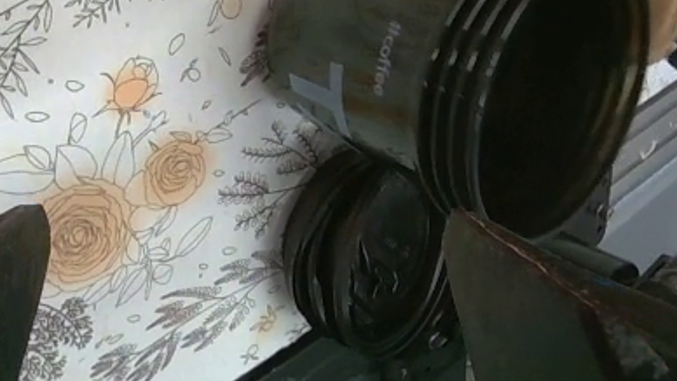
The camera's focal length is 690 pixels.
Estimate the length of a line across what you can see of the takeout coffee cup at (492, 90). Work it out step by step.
Actual span: about 12.1 cm
Edges: (280, 90), (639, 90)
Span in pixels = 639 - 280 = 359 px
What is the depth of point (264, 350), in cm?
32.0
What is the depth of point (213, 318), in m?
0.293
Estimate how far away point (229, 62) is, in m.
0.258
